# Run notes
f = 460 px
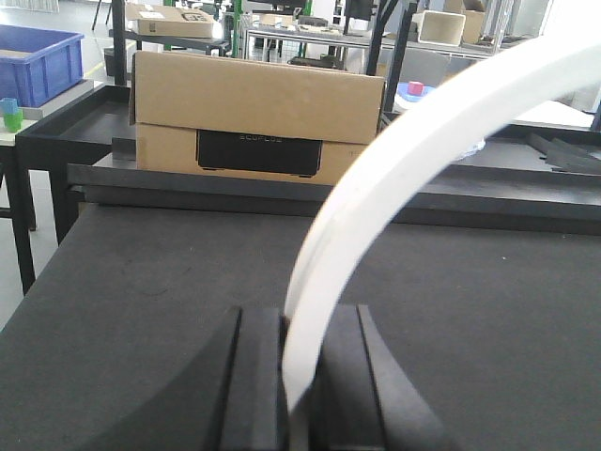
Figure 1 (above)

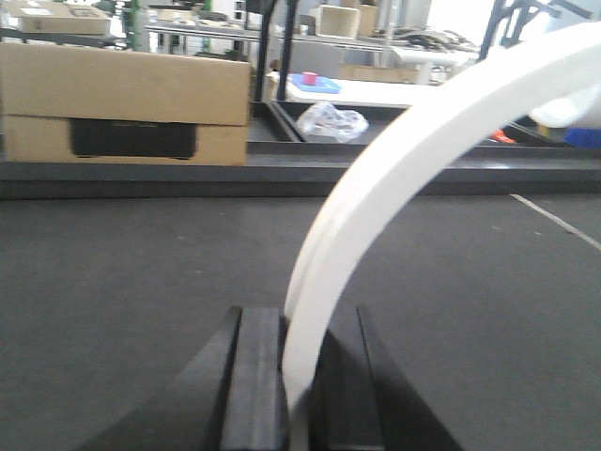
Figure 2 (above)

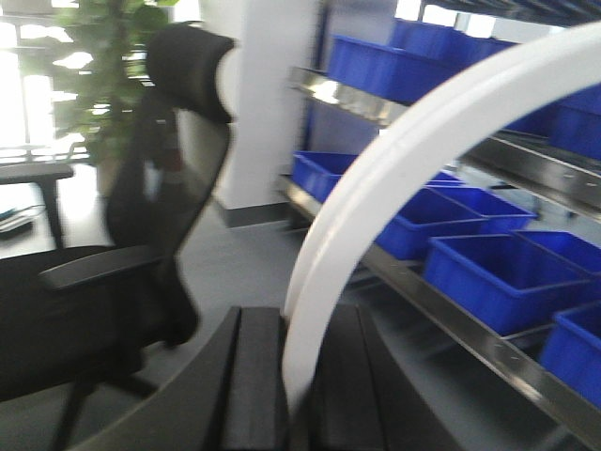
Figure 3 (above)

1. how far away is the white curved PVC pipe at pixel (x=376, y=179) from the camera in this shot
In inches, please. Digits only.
3.2
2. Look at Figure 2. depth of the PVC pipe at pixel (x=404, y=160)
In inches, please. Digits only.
3.5
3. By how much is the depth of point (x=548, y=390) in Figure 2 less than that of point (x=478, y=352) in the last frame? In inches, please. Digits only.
31.9
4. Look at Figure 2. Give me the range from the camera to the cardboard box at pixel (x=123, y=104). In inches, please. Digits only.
35.1
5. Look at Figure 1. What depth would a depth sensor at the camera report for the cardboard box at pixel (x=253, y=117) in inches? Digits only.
34.3
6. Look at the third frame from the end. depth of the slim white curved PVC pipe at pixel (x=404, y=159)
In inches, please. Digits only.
3.3
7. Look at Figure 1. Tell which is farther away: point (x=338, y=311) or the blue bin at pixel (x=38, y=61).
blue bin at pixel (x=38, y=61)
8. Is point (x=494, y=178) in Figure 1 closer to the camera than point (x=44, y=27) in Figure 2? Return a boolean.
true
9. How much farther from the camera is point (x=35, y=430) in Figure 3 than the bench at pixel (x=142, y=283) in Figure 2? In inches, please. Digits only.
21.9
